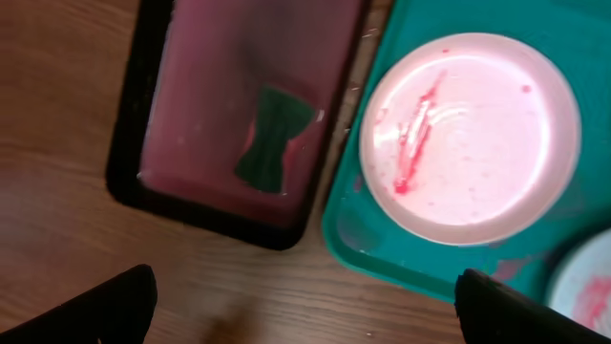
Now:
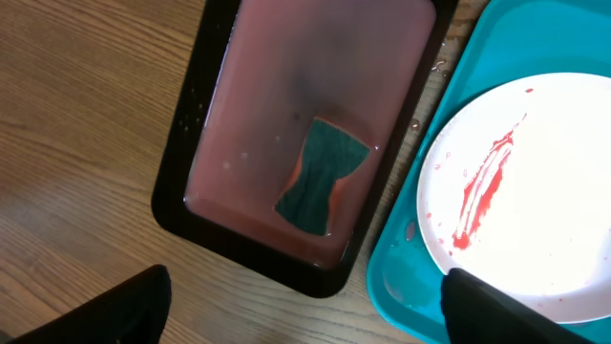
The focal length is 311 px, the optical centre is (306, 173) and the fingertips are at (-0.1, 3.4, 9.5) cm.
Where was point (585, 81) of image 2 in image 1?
[488, 41]
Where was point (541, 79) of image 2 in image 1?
[454, 40]
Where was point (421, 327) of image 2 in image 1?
[375, 268]
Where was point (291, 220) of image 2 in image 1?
[249, 183]
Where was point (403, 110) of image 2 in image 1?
[342, 73]
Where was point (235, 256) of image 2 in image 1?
[197, 226]
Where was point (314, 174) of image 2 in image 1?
[267, 137]
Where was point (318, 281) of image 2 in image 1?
[279, 239]
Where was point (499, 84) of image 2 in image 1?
[421, 47]
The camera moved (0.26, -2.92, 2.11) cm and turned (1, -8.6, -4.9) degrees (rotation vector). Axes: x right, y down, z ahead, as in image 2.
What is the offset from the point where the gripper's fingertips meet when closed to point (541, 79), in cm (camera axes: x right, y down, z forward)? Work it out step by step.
Match in image 1: (454, 40)
Lens distortion: small
Corrected for the turn = (454, 40) rotated by (-1, 8.6, 4.9) degrees = (527, 51)
Parallax in y = 51 - 79 = -28 px
Pixels from centre = 51 - 173 = -122 px
Depth = (focal length * move down - pixels from centre * move ahead) / parallax = (311 * (-2.92) - (-122) * 2.11) / (-28) = (-908.12 - (-257.42)) / (-28) = -650.7 / (-28) = 23.2 cm
Right of the camera: about 17.8 cm
Down from the camera: about -7.1 cm
Offset = (right, down, depth) - fingertips = (17.8, -7.1, 23.2) - (-0.1, 3.4, 9.5) = (17.9, -10.5, 13.7) cm
Between the fingers? no
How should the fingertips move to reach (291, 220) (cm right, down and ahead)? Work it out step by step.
Match in image 1: (249, 183)
Lens distortion: small
Corrected for the turn = (249, 183) rotated by (-1, 8.6, 4.9) degrees = (295, 185)
Parallax in y = 185 - 220 = -35 px
Pixels from centre = 185 - 173 = 12 px
Depth = (focal length * move down - pixels from centre * move ahead) / parallax = (311 * (-2.92) - 12 * 2.11) / (-35) = (-908.12 - 25.32) / (-35) = -933.44 / (-35) = 26.7 cm
Right of the camera = (x - centre x) * depth / focal length = (291 - 306) * 26.7 / 311 = -1.3 cm
Down from the camera = (y - centre y) * depth / focal length = (220 - 173) * 26.7 / 311 = 4.0 cm
Offset = (right, down, depth) - fingertips = (-1.3, 4.0, 26.7) - (-0.1, 3.4, 9.5) = (-1.2, 0.6, 17.2) cm
Between the fingers? no
